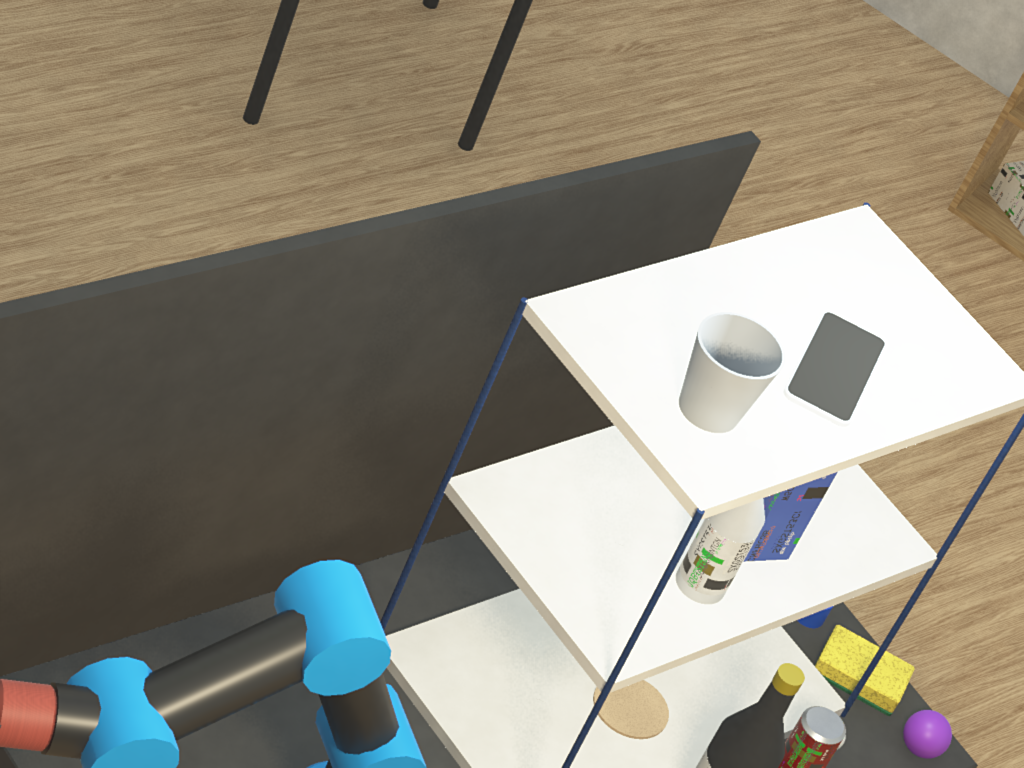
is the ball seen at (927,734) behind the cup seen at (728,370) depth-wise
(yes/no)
Yes.
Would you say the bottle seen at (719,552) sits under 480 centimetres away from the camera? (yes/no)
Yes.
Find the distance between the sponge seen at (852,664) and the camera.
I'd say 357 centimetres.
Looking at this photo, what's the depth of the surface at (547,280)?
That's 359 centimetres.
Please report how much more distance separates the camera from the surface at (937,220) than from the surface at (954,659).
Just about 79 centimetres.
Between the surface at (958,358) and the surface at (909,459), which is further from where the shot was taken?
The surface at (909,459) is farther.
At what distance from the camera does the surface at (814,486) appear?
320 centimetres.
